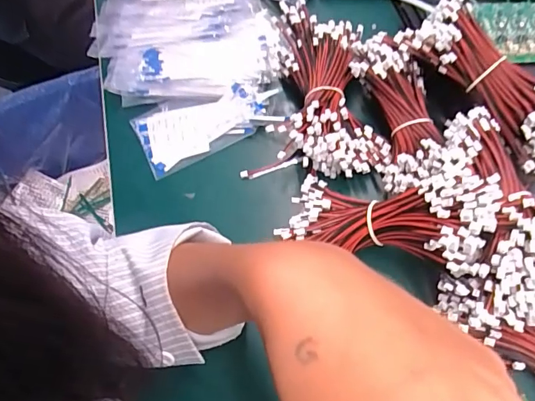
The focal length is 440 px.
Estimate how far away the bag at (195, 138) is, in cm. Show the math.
Opposite edges: (144, 153), (277, 90)
True size ~ 15.0 cm
Apparent size = sqrt((277 - 144)**2 + (153 - 90)**2) = 147 px
Distance from the camera = focal length * true size / apparent size = 440 * 15.0 / 147 = 44.9 cm
